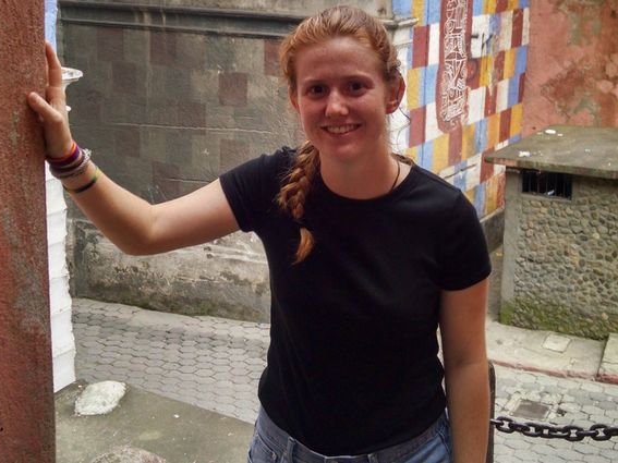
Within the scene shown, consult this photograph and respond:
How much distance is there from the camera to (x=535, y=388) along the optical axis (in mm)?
6583

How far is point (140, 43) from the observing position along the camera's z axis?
24.0 ft

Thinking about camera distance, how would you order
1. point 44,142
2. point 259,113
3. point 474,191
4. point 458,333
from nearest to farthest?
point 44,142 < point 458,333 < point 259,113 < point 474,191

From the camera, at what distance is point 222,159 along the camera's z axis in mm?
7258

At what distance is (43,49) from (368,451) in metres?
1.07

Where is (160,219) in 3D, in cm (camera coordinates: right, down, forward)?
(-33, -3, 212)

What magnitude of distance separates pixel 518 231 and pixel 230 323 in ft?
7.80

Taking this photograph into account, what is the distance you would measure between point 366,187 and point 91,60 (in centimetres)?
587

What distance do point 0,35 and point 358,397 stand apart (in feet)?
3.40

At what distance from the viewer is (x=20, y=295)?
67.4 inches

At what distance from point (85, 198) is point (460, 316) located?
2.77 feet

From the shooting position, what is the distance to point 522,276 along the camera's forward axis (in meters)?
7.64

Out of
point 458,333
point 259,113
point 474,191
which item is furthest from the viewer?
point 474,191

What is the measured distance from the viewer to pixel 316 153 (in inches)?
85.6

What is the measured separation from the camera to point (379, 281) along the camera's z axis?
6.72 ft

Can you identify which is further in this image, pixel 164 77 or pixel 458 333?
pixel 164 77

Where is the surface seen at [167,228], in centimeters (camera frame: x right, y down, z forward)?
(-31, -1, 213)

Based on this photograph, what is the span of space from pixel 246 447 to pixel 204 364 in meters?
2.79

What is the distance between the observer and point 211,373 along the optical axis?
6575mm

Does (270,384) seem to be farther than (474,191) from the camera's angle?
No

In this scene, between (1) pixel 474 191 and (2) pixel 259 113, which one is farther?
(1) pixel 474 191

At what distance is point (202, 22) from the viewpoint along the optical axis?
23.2ft

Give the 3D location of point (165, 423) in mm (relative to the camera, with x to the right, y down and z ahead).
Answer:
(-625, 834, 4187)
